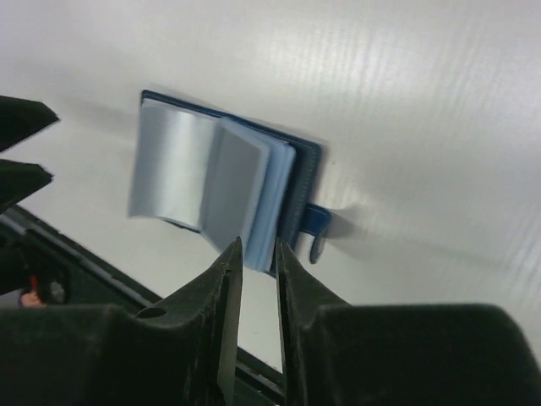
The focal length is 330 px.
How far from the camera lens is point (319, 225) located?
0.22 meters

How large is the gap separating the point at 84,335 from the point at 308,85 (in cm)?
20.1

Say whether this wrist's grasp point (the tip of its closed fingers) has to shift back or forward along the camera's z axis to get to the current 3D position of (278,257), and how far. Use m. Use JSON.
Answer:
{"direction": "back", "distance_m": 0.028}

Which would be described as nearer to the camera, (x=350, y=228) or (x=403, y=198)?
(x=403, y=198)

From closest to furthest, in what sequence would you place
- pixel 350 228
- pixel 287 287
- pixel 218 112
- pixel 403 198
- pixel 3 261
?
1. pixel 287 287
2. pixel 403 198
3. pixel 350 228
4. pixel 218 112
5. pixel 3 261

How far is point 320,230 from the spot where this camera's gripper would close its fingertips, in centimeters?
8.2

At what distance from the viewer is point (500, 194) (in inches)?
6.64

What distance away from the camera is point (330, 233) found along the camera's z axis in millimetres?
222

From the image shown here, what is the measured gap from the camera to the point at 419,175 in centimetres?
18.7

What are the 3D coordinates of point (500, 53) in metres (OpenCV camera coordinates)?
(0.109, -0.072, 0.157)

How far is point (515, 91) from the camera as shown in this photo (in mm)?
157

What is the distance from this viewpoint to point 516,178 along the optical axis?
0.16 metres

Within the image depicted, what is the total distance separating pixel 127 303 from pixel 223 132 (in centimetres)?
24.4

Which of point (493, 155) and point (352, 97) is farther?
point (352, 97)

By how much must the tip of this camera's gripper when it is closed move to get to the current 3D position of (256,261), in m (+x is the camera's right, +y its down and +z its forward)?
(-0.005, 0.020, 0.083)

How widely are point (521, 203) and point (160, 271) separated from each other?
29.2cm

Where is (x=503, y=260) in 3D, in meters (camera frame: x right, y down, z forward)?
(0.123, 0.029, 0.175)

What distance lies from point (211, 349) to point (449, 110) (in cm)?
16.8

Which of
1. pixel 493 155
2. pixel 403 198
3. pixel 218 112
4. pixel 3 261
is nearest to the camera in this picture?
pixel 493 155

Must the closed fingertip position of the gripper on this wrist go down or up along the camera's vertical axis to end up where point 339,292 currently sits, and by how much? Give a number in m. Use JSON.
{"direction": "down", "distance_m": 0.041}

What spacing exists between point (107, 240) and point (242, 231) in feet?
0.68

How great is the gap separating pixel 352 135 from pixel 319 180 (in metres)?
0.04

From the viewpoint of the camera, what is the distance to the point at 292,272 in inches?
4.07

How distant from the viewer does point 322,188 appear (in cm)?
21.8

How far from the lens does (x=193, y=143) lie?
253mm

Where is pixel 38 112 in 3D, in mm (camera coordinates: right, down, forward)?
(-140, -56, 196)

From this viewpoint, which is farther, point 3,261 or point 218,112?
point 3,261
